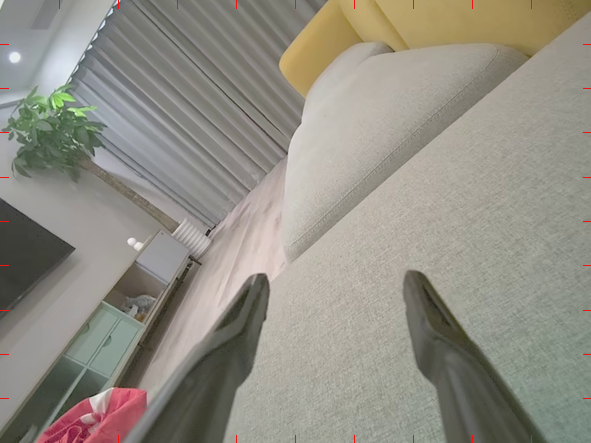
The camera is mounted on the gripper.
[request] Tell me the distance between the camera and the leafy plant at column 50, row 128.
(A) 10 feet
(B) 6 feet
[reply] A
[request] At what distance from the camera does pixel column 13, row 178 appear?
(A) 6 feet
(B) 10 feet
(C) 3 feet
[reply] B
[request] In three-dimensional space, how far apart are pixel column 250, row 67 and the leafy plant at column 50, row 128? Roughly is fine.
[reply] 6 feet
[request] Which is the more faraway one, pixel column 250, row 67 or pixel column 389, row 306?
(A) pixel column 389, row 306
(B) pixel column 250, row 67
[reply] B
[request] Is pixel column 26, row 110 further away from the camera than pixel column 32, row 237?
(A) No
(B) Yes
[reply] B
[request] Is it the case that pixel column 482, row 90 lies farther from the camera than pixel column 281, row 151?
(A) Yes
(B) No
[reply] B
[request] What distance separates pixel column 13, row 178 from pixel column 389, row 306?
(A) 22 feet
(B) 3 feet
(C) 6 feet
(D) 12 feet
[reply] D
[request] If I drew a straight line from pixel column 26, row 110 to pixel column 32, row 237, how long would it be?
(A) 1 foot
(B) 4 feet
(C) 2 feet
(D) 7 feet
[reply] B
